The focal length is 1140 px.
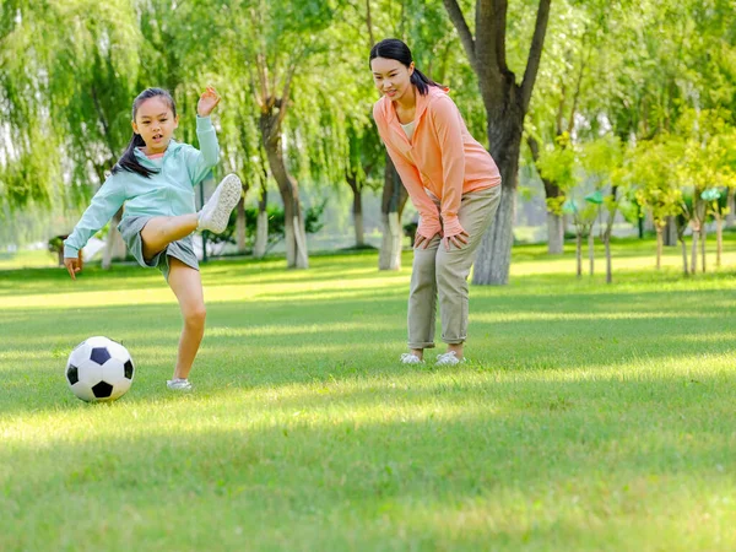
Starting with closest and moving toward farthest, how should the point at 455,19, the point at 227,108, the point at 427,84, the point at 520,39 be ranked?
the point at 427,84
the point at 455,19
the point at 520,39
the point at 227,108

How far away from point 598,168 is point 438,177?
601 inches

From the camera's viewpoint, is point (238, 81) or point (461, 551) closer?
point (461, 551)

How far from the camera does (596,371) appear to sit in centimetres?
699

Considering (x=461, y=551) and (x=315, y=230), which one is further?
(x=315, y=230)

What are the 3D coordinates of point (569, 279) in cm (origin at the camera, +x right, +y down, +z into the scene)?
(410, 6, 2311)

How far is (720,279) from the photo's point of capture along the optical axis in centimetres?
2003

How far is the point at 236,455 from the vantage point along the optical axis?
14.8 ft

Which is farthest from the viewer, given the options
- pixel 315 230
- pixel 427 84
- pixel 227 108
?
pixel 315 230

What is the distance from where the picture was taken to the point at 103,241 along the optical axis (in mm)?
58812

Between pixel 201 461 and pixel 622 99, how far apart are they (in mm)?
36205

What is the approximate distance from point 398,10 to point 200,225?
904 inches

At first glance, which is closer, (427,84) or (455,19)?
(427,84)

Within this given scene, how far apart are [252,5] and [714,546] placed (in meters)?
27.2

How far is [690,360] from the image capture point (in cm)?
748

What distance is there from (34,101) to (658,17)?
18.6 m

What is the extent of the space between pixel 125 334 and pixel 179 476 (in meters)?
8.82

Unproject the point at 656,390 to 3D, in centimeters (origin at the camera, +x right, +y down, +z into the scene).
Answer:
(151, 60, 592)

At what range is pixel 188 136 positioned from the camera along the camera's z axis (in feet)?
111

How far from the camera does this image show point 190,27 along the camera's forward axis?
1168 inches

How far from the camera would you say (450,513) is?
11.4ft

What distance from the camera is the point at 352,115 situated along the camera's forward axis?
34.7m

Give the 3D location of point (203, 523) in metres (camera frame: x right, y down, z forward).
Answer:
(-0.51, 0.76, 3.48)
